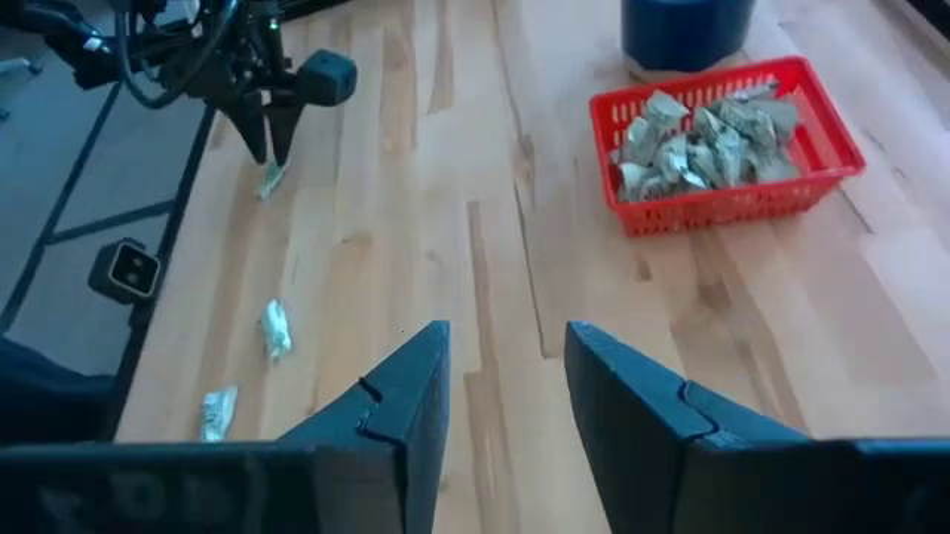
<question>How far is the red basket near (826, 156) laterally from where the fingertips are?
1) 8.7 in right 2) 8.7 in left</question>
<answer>1</answer>
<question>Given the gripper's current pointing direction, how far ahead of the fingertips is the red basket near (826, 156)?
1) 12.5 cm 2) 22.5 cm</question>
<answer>2</answer>
